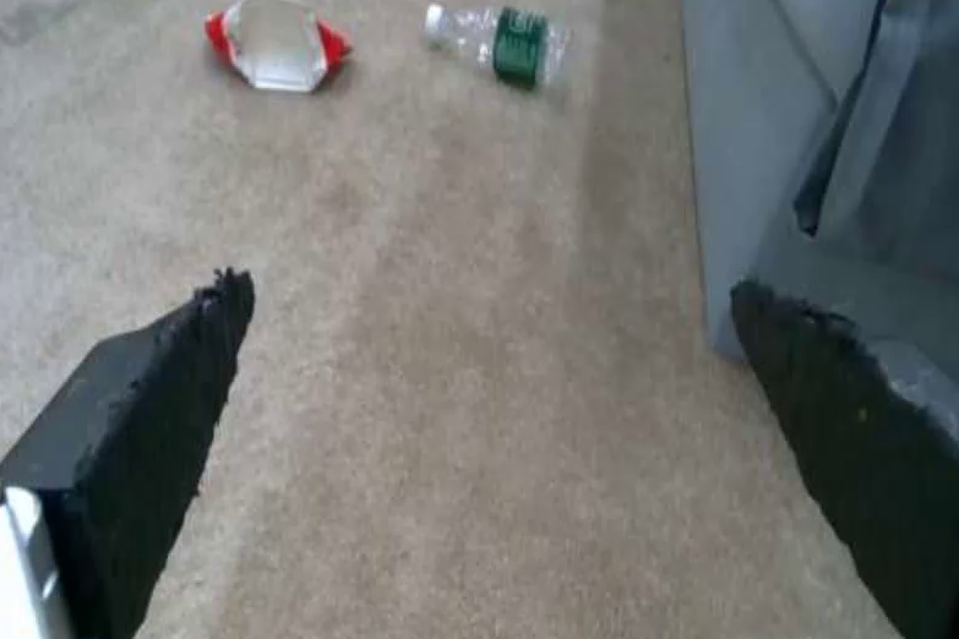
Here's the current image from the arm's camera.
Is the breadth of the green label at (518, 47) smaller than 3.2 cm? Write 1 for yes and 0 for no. 0
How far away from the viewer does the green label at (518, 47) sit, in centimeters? 69.7
